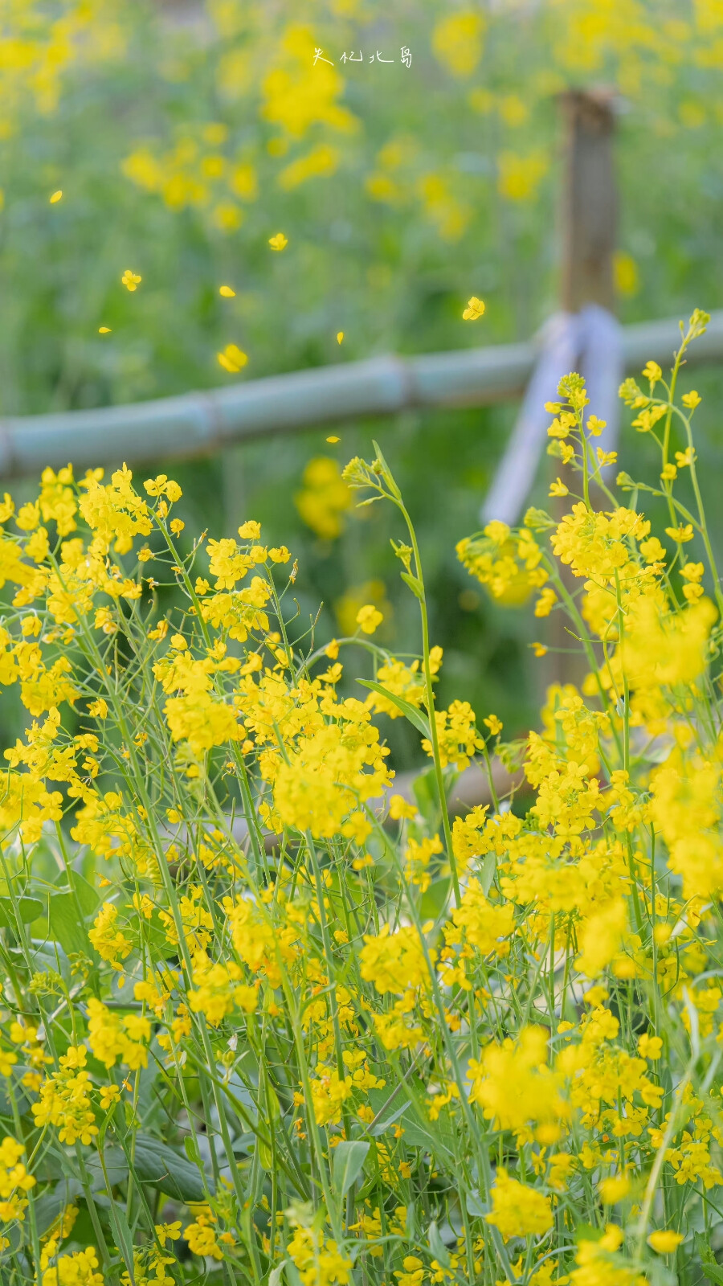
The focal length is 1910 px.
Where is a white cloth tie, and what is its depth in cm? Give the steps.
Location: (532, 424)
Edges: (485, 522), (606, 309)
Size in pixels = √((606 − 485)² + (522 − 309)²) = 245 px
Physical size ≈ 23.4 cm
Depth = focal length × physical size / size in pixels = 1910 × 23.4 / 245 = 182.4 cm
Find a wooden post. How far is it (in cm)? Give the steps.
Location: (583, 286)
Edges: (562, 681), (594, 96)
Size in pixels = √((594 − 562)² + (681 − 96)²) = 586 px
Physical size ≈ 56.7 cm
Depth = focal length × physical size / size in pixels = 1910 × 56.7 / 586 = 184.8 cm
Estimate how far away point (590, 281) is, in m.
1.85
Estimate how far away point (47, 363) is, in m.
2.59
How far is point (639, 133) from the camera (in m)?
2.74
